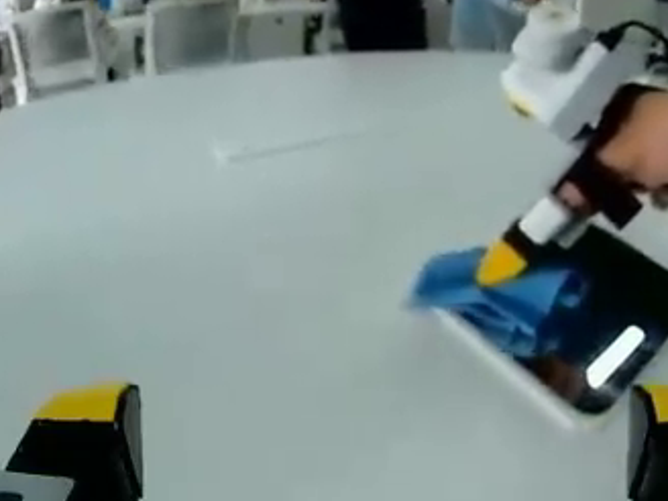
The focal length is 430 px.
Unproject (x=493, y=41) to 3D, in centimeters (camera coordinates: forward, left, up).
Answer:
(163.1, -69.0, 89.9)

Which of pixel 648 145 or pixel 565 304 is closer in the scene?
pixel 648 145

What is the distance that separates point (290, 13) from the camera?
2.79 meters

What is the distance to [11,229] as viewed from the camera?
0.41 m

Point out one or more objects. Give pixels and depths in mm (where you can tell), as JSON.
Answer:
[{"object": "blue cleaning cloth", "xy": [495, 300], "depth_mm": 305}, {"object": "white table", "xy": [229, 312], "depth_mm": 326}, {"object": "dark rectangular mirror", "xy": [597, 318]}]

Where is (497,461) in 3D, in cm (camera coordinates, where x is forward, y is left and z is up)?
(22.1, -9.2, -12.7)

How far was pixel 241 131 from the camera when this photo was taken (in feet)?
2.10

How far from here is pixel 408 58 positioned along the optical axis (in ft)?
3.83

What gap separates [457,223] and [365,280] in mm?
134

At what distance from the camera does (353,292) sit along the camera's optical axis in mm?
349

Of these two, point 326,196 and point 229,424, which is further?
point 326,196

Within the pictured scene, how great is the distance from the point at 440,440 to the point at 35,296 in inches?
13.72

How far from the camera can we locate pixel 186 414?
250 mm

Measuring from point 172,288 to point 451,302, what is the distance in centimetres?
22.6

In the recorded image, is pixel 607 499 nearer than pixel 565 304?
Yes

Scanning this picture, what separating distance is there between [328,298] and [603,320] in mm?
227

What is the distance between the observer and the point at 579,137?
0.23 metres

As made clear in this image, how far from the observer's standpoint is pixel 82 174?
521mm
